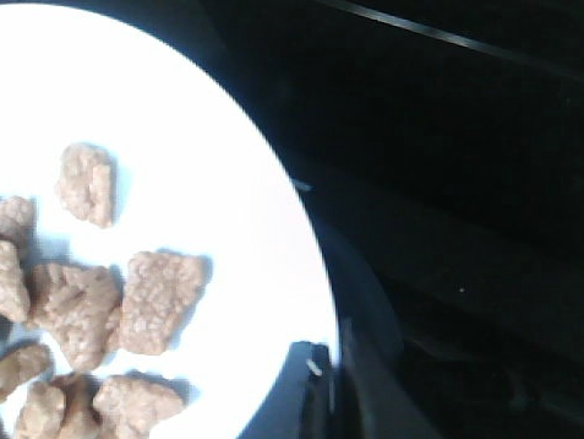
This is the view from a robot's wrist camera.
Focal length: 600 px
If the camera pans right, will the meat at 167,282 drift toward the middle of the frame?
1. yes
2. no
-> 2
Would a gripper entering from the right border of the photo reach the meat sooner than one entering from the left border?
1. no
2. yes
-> 1
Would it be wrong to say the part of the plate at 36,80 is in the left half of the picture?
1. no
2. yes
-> 1
